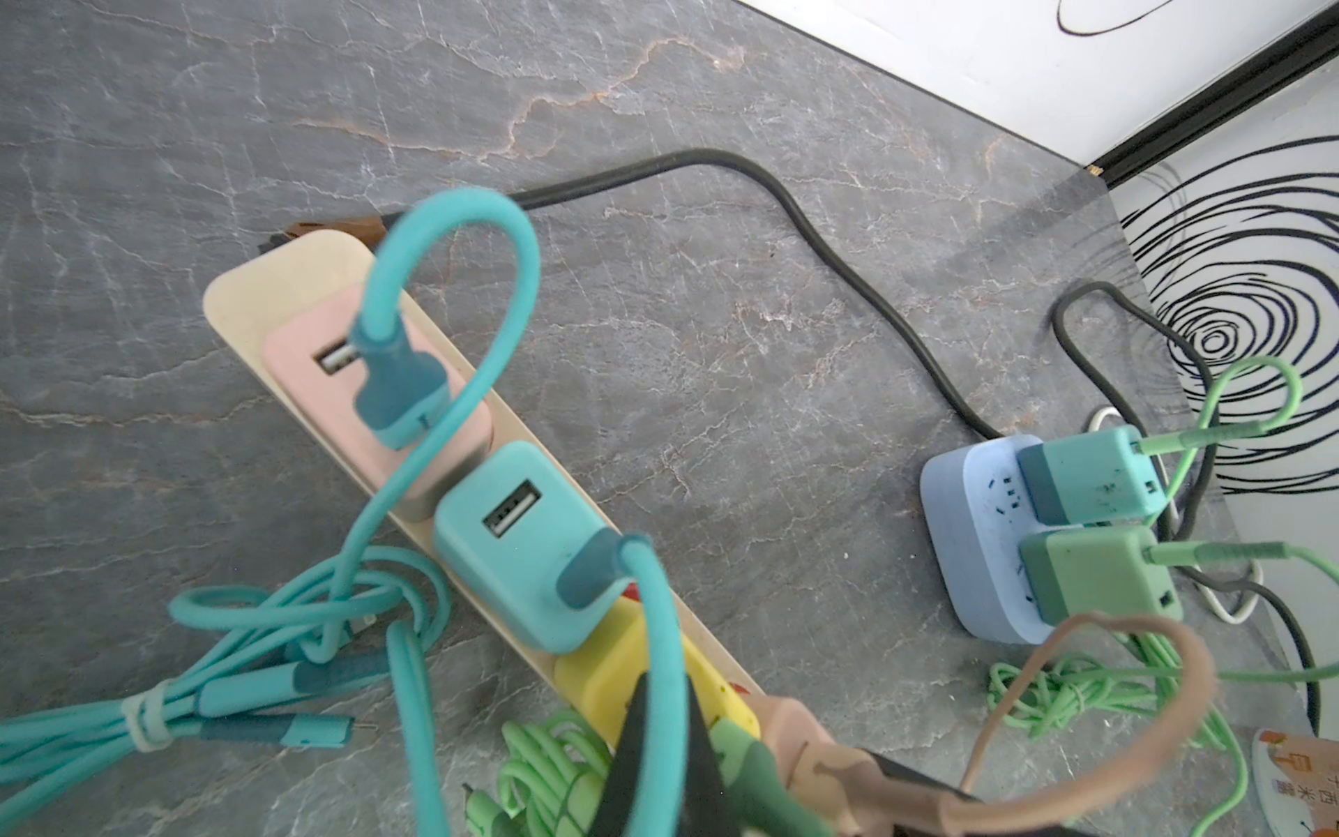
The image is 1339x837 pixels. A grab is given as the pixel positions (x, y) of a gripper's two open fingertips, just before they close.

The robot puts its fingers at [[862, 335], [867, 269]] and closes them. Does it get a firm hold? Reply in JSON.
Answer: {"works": true}

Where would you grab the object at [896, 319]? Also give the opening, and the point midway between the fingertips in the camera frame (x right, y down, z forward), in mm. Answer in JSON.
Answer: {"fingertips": [[834, 308], [875, 273]], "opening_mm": 50, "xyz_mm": [117, -76, 286]}

